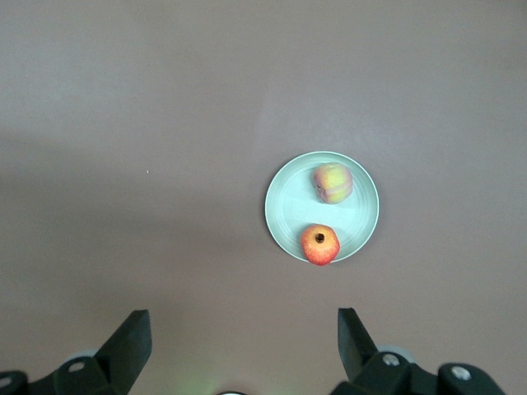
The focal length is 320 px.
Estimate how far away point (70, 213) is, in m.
0.688
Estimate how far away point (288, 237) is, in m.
0.657
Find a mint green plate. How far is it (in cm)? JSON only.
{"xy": [293, 205], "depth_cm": 65.3}
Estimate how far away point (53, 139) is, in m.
0.670
